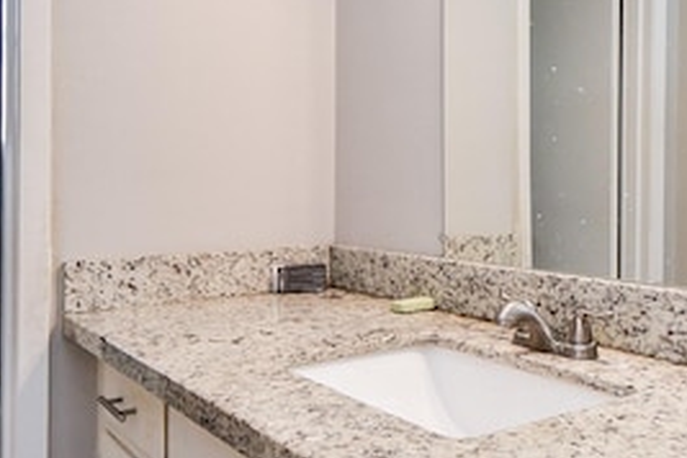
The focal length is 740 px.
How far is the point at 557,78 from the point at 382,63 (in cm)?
47

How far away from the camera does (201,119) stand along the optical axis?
5.24 ft

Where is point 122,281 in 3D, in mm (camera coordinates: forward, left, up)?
(1509, 414, -100)

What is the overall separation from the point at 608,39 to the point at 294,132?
0.79m

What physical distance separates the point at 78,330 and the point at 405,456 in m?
0.87

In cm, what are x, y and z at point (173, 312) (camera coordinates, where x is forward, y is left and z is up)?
(144, 30, -15)

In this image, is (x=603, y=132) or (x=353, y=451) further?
(x=603, y=132)

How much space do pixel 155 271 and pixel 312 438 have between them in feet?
2.90

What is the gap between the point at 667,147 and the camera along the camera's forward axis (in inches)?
40.9

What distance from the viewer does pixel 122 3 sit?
1510mm

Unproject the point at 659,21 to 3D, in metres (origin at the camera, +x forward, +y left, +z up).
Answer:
(1.05, -0.48, 0.32)

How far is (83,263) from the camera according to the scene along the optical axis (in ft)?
4.85

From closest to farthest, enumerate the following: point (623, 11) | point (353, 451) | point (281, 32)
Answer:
point (353, 451) → point (623, 11) → point (281, 32)

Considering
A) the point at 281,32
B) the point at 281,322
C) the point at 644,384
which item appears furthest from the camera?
the point at 281,32

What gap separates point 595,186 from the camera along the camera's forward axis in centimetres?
117

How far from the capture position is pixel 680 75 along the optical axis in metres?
1.02

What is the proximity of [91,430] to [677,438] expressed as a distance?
3.84ft

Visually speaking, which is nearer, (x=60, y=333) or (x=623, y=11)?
(x=623, y=11)

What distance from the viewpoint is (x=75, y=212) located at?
1488mm

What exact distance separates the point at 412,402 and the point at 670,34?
686mm

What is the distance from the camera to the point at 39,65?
1.44 metres

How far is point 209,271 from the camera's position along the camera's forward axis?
63.1 inches

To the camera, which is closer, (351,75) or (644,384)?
(644,384)
